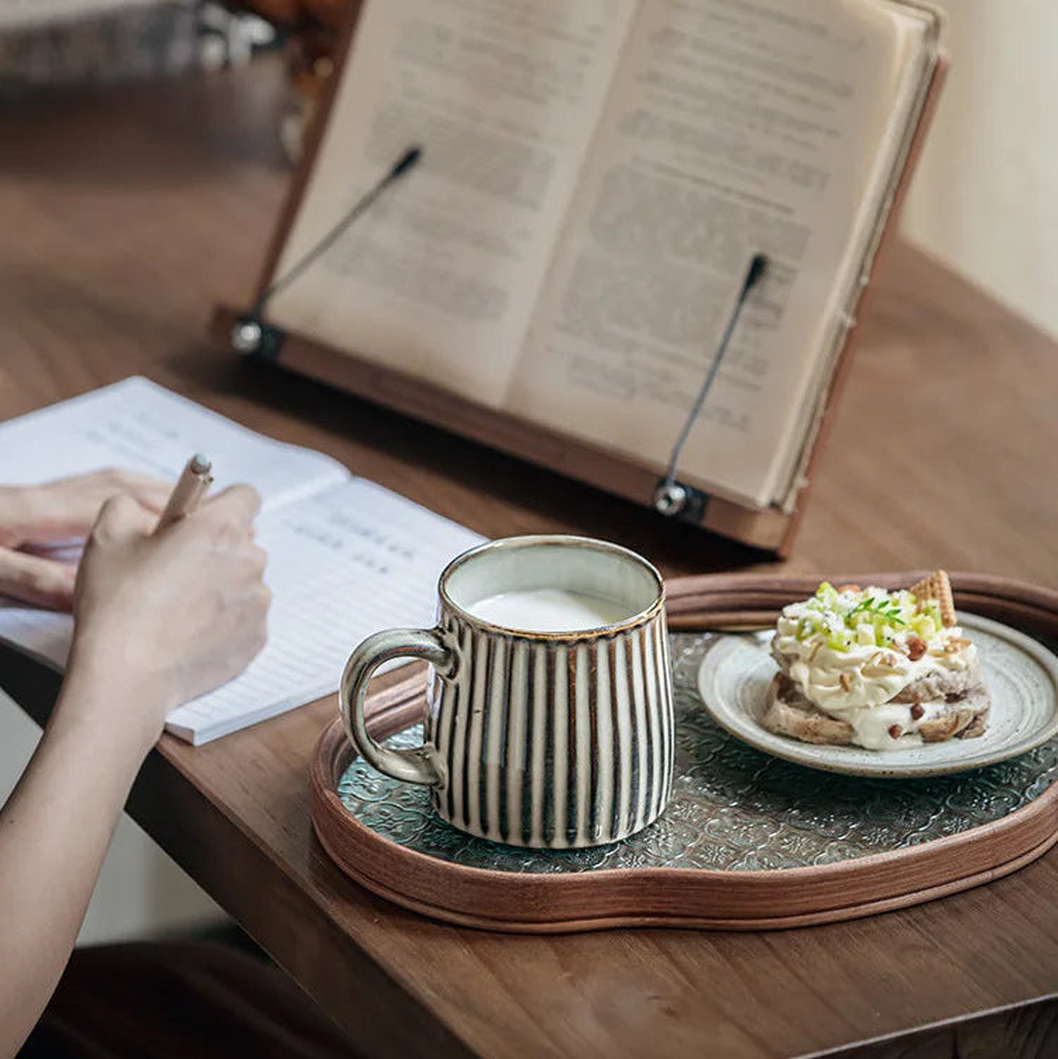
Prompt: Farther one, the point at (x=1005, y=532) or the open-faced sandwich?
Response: The point at (x=1005, y=532).

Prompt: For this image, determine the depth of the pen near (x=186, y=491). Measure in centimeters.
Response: 111.2 centimetres.

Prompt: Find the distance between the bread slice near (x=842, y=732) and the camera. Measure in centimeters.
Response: 100.6 centimetres.

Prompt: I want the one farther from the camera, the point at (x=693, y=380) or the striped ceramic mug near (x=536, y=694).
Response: The point at (x=693, y=380).

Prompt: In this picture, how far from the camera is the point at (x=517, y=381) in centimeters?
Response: 129.7 centimetres.

